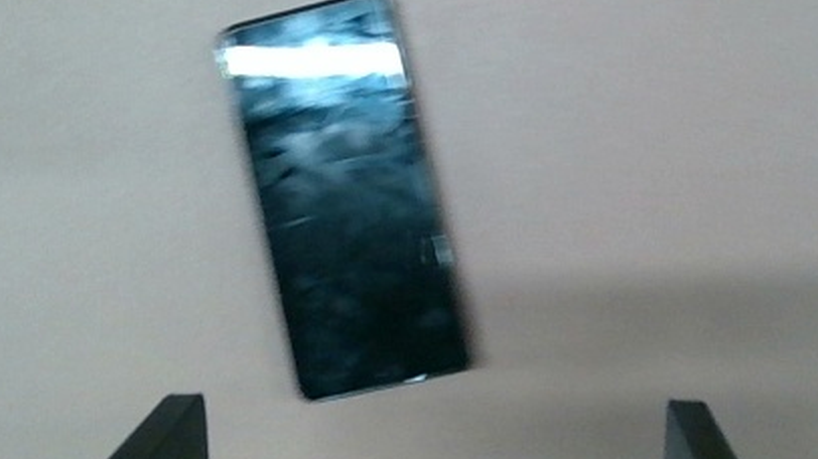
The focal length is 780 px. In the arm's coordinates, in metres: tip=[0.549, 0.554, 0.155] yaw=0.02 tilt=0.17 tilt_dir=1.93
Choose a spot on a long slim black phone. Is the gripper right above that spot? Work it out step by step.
Long slim black phone: pixel (351, 194)
Spot straight below the gripper: (487, 297)
Gap right in the picture ≈ -0.054 m
Gap up in the picture ≈ 0.044 m
Picture right, in the arm's axes = (cos(yaw), sin(yaw)) = (cos(0.02), sin(0.02)) = (1.000, 0.020)
Picture up, in the arm's axes = (-sin(yaw), cos(yaw)) = (-0.020, 1.000)
Move = gap right × picture right + gap up × picture up = -0.054 × (1.000, 0.020) + 0.044 × (-0.020, 1.000) = (-0.055, 0.043) m
Target = tip + move = (0.549, 0.554) + (-0.055, 0.043) = (0.494, 0.597) m
Length of the move = √((-0.055)² + 0.043²) = 0.070 m
Lined up (within 0.02 m)? 0.070 ≥ 0.02, so no
